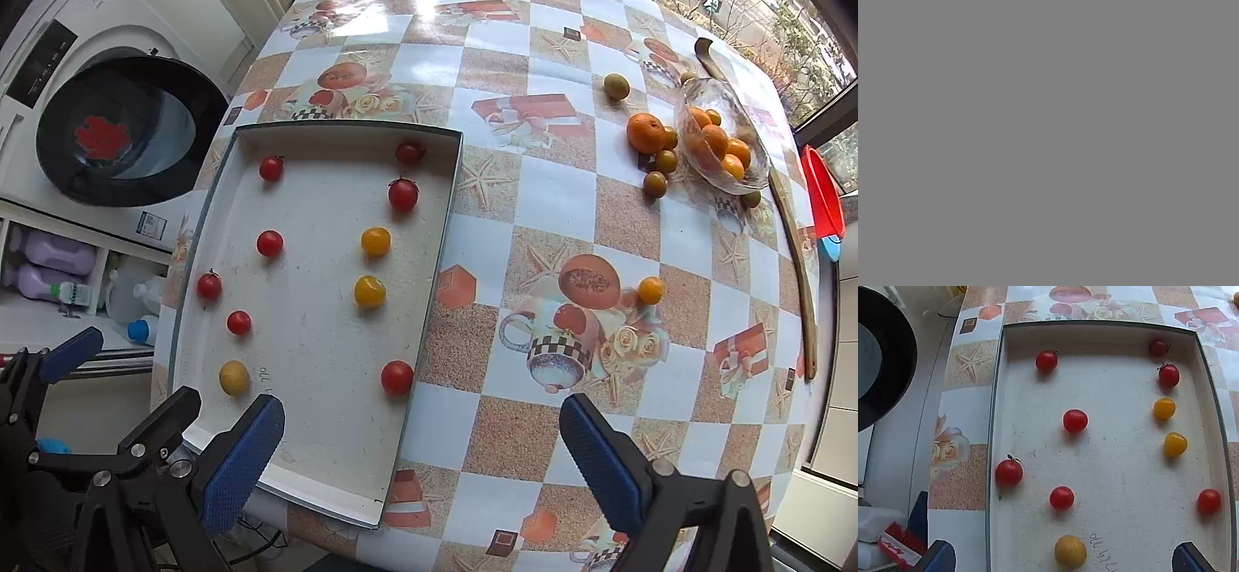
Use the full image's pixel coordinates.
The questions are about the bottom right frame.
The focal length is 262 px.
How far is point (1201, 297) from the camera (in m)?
0.284
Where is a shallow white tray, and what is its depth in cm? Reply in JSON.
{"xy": [1214, 415], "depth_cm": 21.8}
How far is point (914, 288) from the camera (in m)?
0.777
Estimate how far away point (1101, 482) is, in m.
0.229
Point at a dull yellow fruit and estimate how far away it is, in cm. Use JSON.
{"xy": [1069, 552], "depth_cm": 19.5}
